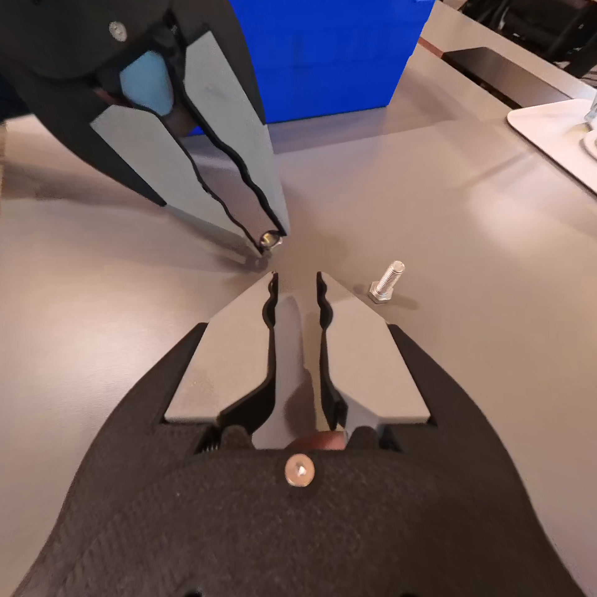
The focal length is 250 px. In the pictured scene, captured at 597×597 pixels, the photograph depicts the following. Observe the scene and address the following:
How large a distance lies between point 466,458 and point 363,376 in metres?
0.029

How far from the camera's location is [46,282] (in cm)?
18.3

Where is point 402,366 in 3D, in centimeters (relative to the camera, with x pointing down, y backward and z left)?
(2.1, -7.7, -3.2)

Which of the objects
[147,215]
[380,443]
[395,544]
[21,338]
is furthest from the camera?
[147,215]

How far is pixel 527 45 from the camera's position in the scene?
1453 mm

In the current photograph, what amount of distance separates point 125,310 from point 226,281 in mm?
72

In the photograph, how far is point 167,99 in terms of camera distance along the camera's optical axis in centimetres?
13.2

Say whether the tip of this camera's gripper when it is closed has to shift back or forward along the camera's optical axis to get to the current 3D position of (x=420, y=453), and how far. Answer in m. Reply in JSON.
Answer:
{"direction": "back", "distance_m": 0.096}

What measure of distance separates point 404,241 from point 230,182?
0.566 ft

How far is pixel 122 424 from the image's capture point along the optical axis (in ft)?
0.201

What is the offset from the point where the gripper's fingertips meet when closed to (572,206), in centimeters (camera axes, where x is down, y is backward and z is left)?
(-7.8, -10.1, -27.7)

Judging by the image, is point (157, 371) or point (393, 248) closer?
point (157, 371)

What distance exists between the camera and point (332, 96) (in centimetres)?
28.2

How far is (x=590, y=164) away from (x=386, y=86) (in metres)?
0.245

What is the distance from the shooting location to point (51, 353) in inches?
6.33

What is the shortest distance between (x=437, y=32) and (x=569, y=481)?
2.159ft

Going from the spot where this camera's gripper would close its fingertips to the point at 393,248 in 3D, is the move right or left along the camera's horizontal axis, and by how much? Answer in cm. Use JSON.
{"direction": "right", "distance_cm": 8.2}

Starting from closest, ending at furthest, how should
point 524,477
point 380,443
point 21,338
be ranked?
point 380,443 → point 524,477 → point 21,338

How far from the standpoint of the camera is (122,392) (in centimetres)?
15.3

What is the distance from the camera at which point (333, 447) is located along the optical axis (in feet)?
0.471

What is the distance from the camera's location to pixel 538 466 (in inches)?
5.78

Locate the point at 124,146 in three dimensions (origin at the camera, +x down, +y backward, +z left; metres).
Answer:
(-0.069, -0.115, 0.080)

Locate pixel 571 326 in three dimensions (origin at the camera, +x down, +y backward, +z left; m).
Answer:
(0.021, -0.191, -0.207)

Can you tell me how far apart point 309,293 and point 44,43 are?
168mm

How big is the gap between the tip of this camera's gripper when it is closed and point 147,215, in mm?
157

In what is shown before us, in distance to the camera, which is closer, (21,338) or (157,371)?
(157,371)
